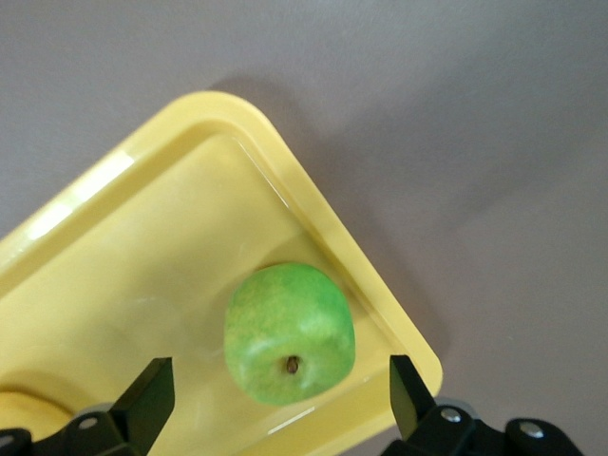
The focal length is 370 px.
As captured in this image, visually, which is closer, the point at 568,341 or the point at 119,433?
the point at 119,433

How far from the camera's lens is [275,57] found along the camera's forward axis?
206 mm

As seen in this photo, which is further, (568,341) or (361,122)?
(568,341)

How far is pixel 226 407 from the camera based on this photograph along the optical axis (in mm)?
294

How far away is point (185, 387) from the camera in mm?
284

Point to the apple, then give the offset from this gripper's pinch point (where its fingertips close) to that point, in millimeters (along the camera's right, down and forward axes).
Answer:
(290, 332), offset (3, -6, 27)

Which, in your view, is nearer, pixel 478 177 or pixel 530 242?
pixel 478 177

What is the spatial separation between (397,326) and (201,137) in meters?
0.169

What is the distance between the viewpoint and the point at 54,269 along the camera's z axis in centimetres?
24.0

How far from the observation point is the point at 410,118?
222mm

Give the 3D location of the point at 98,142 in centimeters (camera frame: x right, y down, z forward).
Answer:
(-12.4, -5.2, 21.8)

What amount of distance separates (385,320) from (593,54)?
201 millimetres

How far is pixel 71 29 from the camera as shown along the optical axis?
196mm

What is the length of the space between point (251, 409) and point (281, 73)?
253mm

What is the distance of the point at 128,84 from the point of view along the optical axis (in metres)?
0.207

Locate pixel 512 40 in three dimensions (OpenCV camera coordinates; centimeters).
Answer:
(11.8, -10.8, 20.9)

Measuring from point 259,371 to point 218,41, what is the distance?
0.182 meters

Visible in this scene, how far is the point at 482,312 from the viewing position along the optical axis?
0.278 m
